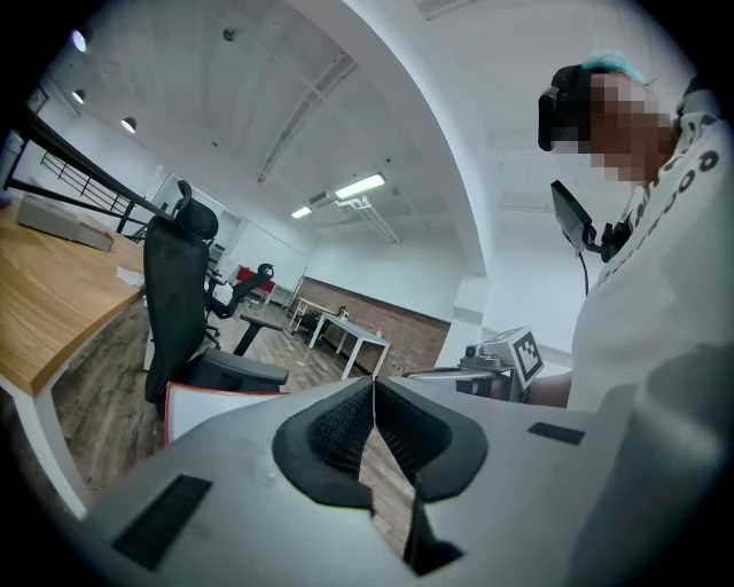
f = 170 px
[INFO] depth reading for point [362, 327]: 3.5 meters
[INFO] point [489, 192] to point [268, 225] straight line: 6.0 meters
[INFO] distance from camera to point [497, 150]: 1.4 meters
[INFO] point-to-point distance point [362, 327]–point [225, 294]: 2.6 meters
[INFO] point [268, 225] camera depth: 5.1 meters
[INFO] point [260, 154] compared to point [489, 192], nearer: Point [489, 192]
